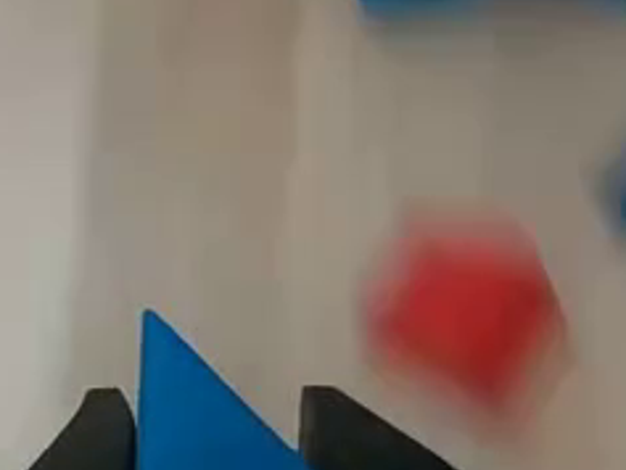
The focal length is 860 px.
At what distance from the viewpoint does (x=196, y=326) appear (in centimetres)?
19.1

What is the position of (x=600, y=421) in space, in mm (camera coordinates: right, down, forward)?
(63, 42, 207)

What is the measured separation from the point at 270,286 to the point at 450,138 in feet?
0.18

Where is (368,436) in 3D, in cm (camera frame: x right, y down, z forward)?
(0.5, 2.1, 9.2)

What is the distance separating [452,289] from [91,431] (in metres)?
0.13

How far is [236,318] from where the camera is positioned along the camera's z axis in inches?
7.63

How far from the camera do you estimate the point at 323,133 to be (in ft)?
0.69

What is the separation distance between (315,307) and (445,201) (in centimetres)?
4.0

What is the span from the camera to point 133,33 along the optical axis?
0.20 m

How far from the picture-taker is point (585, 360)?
210 mm

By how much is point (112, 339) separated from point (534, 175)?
0.11 m

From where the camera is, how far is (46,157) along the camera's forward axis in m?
0.19

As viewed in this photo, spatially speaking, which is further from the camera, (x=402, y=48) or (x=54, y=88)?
(x=402, y=48)

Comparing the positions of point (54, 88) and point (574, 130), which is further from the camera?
point (574, 130)

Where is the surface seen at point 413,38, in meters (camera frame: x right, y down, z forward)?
(0.023, -0.047, 0.220)

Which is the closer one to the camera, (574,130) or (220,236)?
(220,236)

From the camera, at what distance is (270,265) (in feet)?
0.65

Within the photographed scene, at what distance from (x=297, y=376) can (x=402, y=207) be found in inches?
1.86

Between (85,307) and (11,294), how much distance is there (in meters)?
0.02

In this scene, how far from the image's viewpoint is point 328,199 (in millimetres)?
206

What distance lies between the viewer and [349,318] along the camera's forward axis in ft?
0.66
